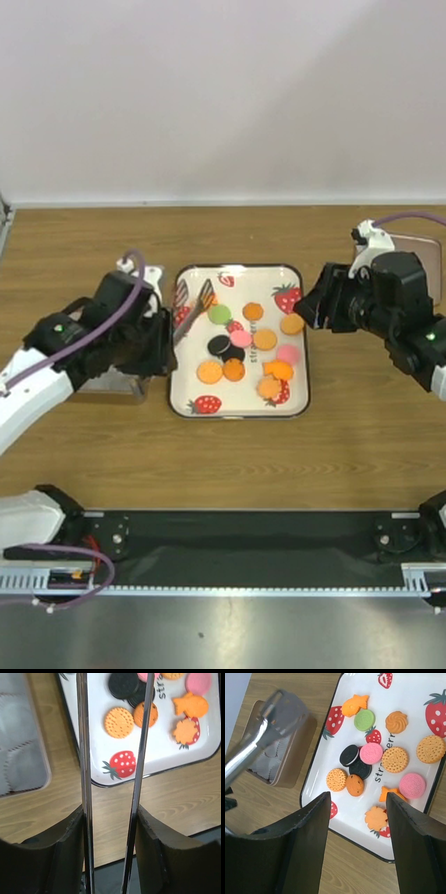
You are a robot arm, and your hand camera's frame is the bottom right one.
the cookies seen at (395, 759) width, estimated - 4.8 cm
